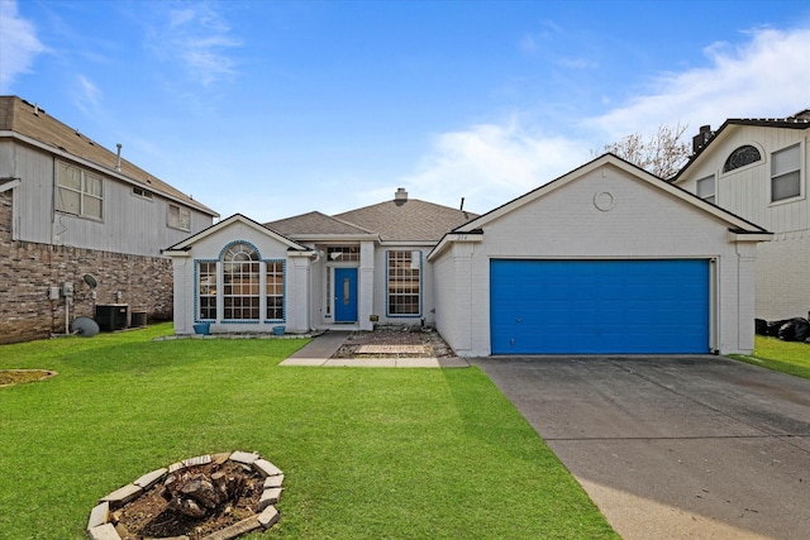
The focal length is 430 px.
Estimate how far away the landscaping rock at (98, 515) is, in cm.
330.9
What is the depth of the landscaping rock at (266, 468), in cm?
409.4
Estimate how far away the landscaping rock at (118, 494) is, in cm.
359.4
